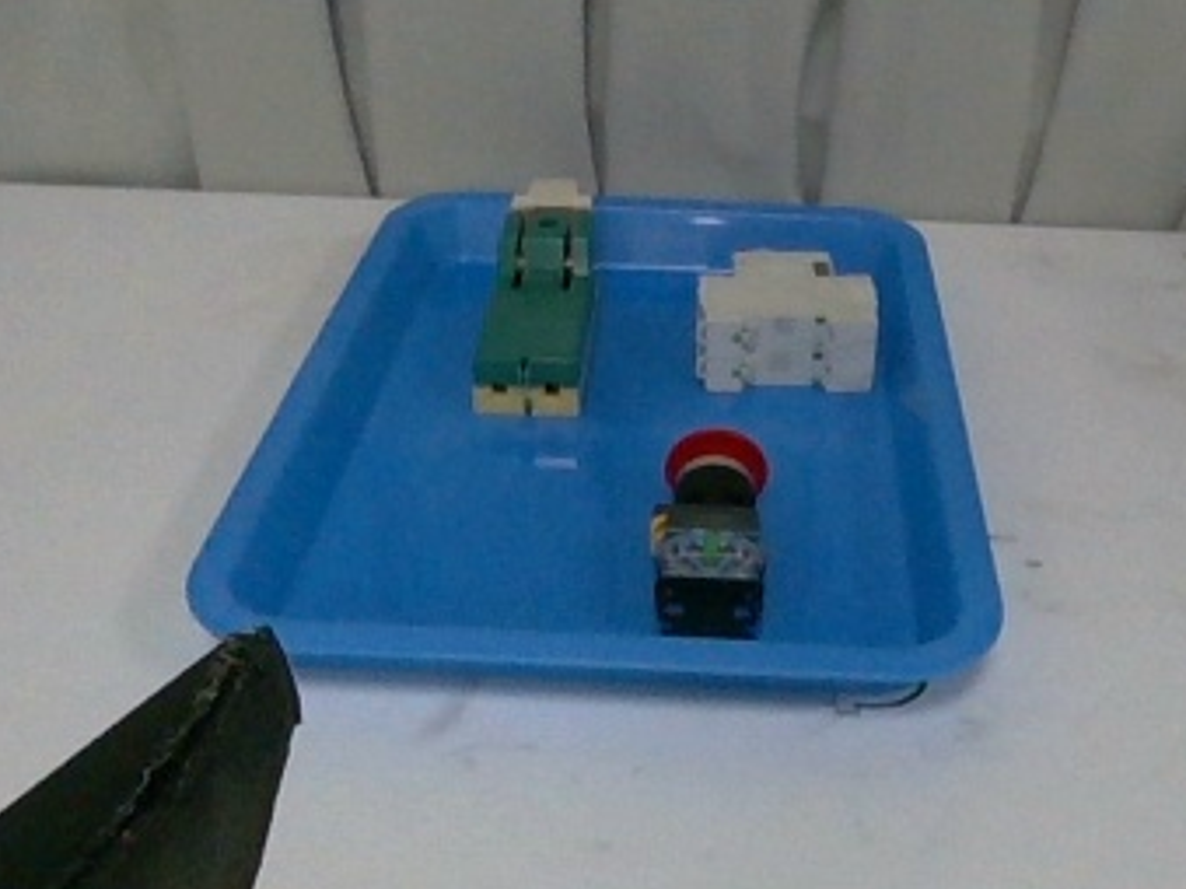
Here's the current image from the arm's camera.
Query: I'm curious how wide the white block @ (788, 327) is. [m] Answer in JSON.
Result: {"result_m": 0.075}
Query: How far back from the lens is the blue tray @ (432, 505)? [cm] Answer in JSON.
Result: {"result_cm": 53.5}
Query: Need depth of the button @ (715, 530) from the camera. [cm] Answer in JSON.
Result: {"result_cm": 47.5}
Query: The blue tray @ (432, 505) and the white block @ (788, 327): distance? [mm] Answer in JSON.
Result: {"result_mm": 166}
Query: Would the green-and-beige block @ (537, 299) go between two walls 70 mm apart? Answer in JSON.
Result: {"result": true}
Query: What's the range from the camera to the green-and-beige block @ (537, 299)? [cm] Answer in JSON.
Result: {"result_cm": 60.9}
